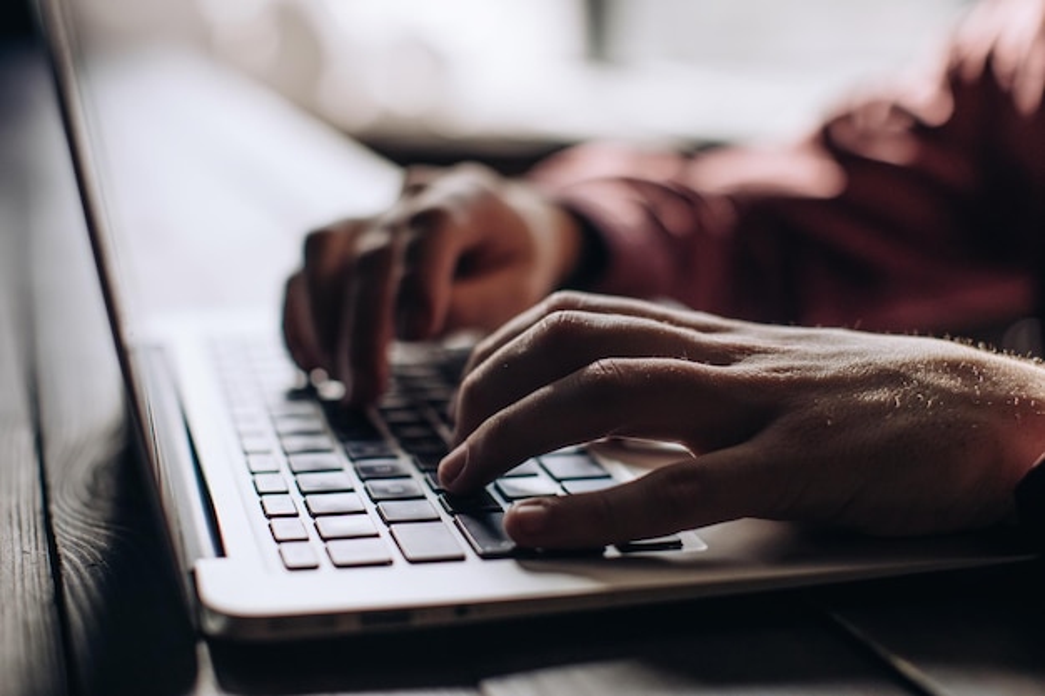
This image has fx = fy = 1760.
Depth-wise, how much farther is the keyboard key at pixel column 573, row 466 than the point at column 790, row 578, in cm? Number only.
6.4

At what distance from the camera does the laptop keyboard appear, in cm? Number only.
42.9

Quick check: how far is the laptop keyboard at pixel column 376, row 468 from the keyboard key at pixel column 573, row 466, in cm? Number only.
4.8

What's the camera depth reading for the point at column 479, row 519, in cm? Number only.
39.1

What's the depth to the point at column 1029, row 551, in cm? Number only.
38.3

